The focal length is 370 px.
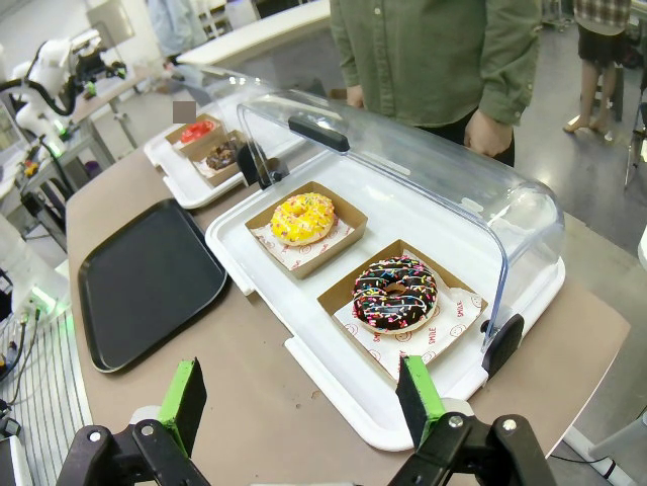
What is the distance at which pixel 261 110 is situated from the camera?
0.416 m

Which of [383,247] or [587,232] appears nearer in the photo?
[383,247]

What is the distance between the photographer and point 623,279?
1099mm

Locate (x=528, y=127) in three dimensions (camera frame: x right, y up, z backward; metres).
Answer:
(1.169, 0.720, -1.833)

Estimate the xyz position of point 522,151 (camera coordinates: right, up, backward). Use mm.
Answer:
(1038, 530, -1719)

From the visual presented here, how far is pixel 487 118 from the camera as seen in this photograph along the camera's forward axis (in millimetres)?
515

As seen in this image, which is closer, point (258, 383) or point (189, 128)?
point (258, 383)

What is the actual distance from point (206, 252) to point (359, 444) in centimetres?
37.8

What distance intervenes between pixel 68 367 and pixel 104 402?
0.374 metres

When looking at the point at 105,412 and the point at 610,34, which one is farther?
the point at 610,34

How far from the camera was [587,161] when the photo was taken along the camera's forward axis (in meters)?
1.536

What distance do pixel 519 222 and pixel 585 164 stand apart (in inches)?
70.60

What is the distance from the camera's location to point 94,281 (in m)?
0.603

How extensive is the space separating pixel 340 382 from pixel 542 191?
269 millimetres

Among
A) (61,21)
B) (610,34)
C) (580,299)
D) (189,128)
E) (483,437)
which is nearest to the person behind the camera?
(483,437)

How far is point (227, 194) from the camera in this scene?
667mm

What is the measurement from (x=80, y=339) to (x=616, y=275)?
1.669m

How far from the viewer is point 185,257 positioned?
0.573 metres

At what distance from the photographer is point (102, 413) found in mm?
409

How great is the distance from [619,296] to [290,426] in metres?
1.348

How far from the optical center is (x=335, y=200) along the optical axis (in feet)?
1.716

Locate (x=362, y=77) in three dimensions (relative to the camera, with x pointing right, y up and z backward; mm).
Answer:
(67, 331, -647)

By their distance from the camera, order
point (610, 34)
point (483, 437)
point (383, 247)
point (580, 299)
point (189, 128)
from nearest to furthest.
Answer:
point (483, 437), point (580, 299), point (383, 247), point (189, 128), point (610, 34)
